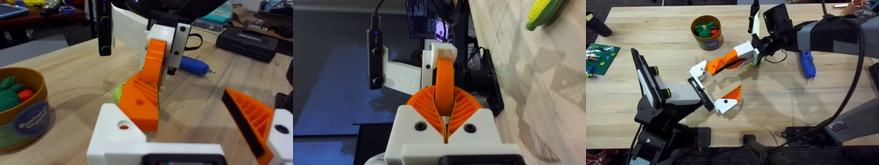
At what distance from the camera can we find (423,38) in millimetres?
1967

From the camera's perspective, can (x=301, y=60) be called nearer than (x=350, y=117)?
No

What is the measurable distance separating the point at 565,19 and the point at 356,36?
2.60m

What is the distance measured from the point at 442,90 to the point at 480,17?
20.68 inches

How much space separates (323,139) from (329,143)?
85 millimetres

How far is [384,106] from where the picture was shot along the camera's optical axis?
2.05 m

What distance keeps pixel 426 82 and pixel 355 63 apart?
2.23 meters

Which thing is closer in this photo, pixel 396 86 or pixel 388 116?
pixel 396 86

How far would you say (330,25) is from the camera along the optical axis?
7.818 feet

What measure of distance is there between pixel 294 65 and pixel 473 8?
2.45 metres

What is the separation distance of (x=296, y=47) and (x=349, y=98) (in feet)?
3.40

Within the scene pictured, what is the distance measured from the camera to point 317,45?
7.380 ft

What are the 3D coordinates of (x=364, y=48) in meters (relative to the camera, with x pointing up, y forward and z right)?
(0.435, 2.319, -1.065)

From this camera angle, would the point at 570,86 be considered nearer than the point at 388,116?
Yes

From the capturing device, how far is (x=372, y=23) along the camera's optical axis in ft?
1.01

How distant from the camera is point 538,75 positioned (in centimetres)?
28.0

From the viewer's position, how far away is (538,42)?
0.28 m

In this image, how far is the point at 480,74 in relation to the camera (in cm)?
44.7

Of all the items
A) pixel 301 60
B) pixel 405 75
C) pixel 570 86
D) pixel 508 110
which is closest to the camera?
pixel 570 86

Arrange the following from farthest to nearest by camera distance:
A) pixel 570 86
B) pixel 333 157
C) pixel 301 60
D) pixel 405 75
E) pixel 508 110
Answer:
pixel 301 60 > pixel 333 157 > pixel 508 110 > pixel 405 75 > pixel 570 86

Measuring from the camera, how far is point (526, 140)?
313mm

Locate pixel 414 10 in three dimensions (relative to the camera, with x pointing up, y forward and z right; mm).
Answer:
(695, 1675, -270)

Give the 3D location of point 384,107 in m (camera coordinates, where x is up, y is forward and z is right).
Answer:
(-0.333, 2.047, -0.693)
